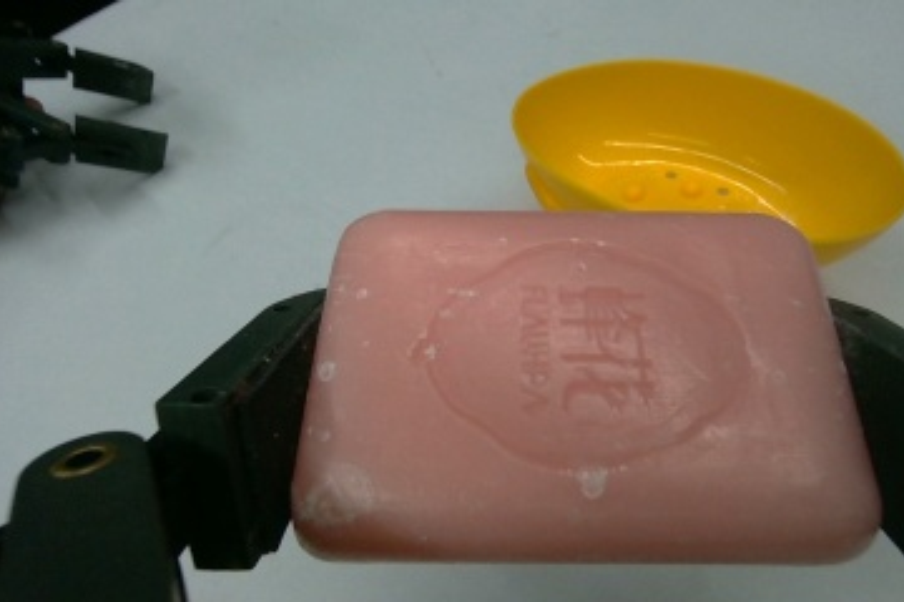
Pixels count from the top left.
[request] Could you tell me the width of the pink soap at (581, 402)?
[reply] Looks like 5.0 cm.
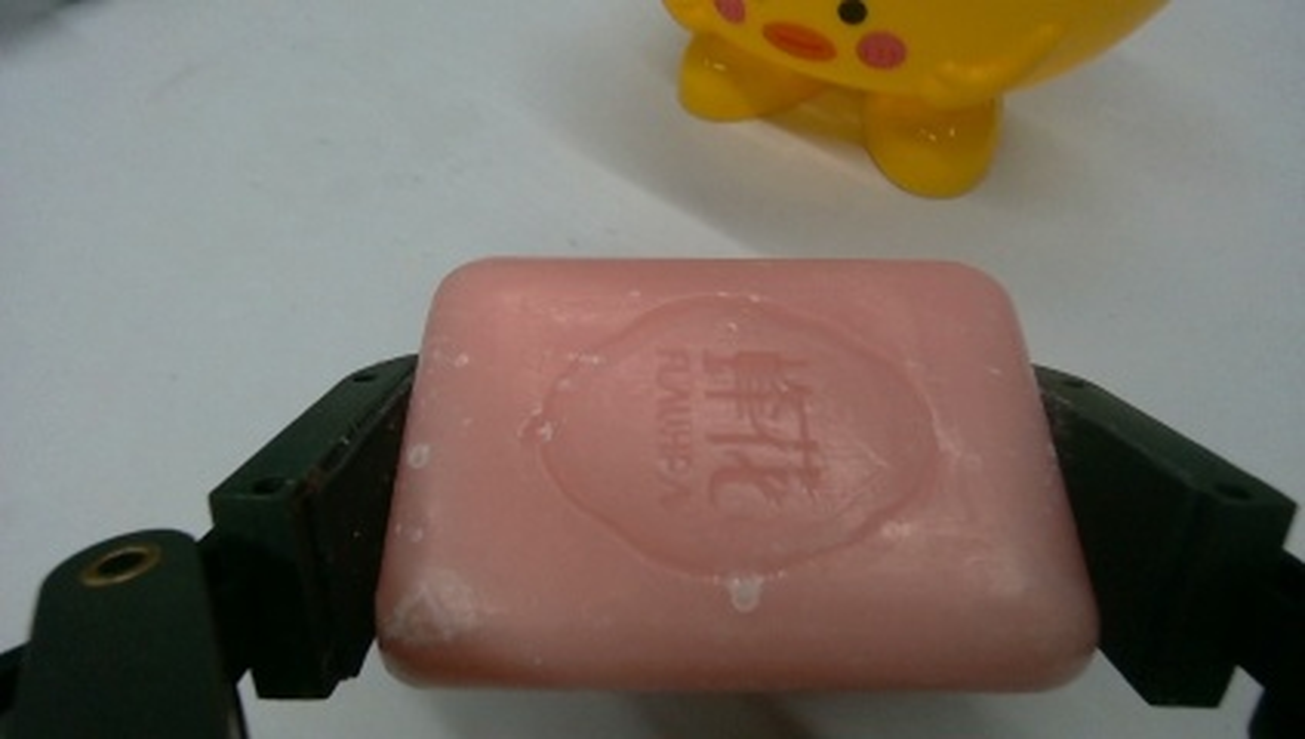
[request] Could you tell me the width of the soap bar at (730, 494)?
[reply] Looks like 5.0 cm.
